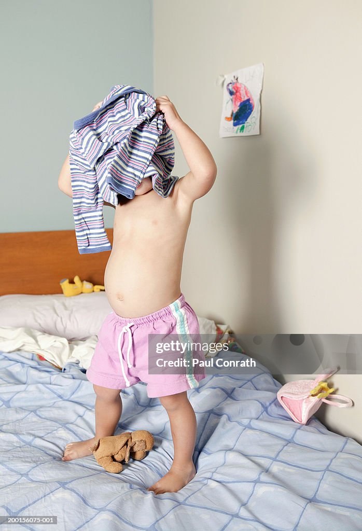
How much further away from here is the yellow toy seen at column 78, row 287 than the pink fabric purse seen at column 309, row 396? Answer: 0.74 meters
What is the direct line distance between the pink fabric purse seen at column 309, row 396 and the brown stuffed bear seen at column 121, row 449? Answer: 0.47 meters
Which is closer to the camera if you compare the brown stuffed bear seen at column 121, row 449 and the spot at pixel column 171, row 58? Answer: the brown stuffed bear seen at column 121, row 449
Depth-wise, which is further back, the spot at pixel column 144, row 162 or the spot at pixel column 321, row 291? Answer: the spot at pixel column 321, row 291
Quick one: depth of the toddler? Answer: 1.68 meters
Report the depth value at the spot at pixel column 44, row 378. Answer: 2.02 meters
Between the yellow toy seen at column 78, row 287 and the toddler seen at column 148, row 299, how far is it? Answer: 0.92 meters
